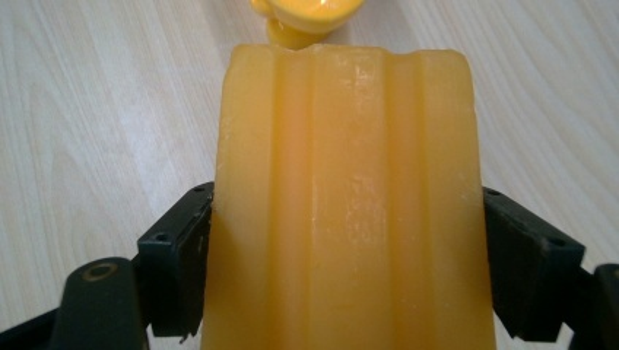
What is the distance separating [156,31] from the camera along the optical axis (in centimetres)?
19.1

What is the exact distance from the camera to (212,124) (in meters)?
0.185

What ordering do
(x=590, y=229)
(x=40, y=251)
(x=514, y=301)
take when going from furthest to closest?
(x=590, y=229) → (x=40, y=251) → (x=514, y=301)

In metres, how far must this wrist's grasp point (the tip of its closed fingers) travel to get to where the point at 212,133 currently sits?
0.101

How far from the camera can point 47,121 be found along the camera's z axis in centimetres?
17.9

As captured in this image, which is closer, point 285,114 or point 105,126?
point 285,114

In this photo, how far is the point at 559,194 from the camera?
19.3 centimetres

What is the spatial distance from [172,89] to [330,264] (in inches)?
6.20

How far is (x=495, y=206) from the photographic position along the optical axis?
77 mm

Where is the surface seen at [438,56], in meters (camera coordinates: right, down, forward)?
(0.035, -0.032, 0.084)

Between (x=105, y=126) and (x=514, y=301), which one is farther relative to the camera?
(x=105, y=126)

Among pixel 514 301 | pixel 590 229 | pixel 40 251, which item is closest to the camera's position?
pixel 514 301

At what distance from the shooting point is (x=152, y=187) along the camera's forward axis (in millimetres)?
178

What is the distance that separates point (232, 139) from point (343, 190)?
0.100 feet

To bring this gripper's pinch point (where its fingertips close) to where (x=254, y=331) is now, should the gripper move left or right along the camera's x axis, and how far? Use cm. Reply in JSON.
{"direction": "left", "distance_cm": 2.1}

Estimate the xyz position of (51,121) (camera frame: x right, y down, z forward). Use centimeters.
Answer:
(-14.7, -3.0, 18.0)

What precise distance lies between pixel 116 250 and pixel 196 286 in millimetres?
129

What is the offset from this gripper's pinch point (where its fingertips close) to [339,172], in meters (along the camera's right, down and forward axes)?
(-0.001, -0.007, -0.034)

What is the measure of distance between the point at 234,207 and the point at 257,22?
0.156 meters

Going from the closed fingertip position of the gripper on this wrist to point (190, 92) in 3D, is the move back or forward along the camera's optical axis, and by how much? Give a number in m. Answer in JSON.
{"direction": "forward", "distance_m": 0.074}

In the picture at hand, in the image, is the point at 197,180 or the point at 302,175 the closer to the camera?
the point at 302,175

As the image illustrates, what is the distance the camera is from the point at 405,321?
2.87 inches

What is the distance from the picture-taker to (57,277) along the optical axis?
16.8 centimetres

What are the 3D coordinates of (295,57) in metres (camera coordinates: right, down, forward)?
(-0.004, -0.032, 0.086)

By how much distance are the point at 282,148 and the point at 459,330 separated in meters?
0.060

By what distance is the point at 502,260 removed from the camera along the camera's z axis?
73 mm

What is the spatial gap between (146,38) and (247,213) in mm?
167
